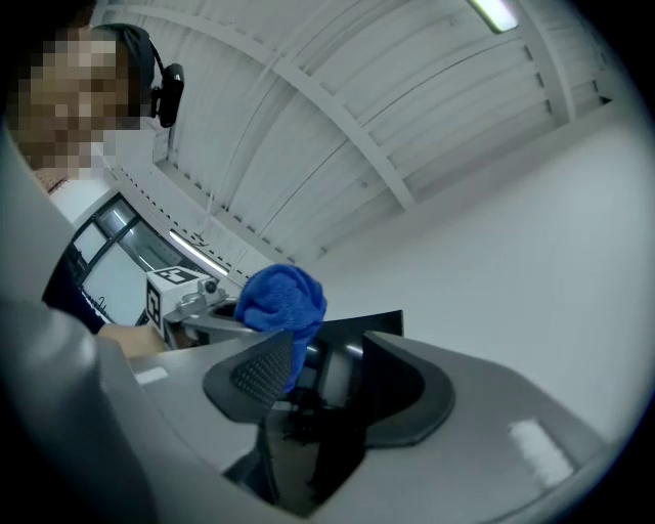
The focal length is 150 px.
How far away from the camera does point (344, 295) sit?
1.125 m

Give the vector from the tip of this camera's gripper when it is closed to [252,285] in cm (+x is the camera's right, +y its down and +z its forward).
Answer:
(-6.6, -2.7, 3.1)

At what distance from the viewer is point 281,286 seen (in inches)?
5.61

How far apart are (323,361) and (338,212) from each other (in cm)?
137.1

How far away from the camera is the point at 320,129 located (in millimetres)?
973

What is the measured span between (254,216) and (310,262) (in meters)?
0.917

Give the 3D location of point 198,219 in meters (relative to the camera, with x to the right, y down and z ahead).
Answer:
(-2.175, -0.634, 2.080)

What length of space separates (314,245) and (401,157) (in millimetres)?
1327

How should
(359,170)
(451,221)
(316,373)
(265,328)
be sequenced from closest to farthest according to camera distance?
1. (265,328)
2. (316,373)
3. (451,221)
4. (359,170)

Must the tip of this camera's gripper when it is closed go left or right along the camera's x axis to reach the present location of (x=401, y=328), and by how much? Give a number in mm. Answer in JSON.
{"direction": "right", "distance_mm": 147}

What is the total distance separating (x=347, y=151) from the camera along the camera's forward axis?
106.7 centimetres

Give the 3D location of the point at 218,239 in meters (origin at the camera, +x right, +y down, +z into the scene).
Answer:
(-1.932, -0.309, 2.361)

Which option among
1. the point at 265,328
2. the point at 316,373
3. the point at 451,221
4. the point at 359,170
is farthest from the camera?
the point at 359,170

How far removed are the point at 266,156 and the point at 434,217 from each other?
4.768 feet

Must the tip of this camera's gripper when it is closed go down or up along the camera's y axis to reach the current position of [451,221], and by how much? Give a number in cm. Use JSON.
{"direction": "up", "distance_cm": 26.5}

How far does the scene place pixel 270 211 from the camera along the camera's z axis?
1672mm

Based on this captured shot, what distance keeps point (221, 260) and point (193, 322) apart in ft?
11.362

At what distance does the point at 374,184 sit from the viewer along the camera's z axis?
1.219 metres

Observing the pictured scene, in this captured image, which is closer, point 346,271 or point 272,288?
point 272,288

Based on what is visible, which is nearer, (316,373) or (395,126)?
(316,373)

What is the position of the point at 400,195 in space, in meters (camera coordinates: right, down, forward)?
(0.539, -0.465, 1.058)

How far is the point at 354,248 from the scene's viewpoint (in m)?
1.392

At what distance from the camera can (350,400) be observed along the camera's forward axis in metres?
0.232

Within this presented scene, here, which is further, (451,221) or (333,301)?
(333,301)

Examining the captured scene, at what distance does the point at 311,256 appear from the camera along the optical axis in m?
2.009

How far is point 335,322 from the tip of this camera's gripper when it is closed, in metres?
0.309

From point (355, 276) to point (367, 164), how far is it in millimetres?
898
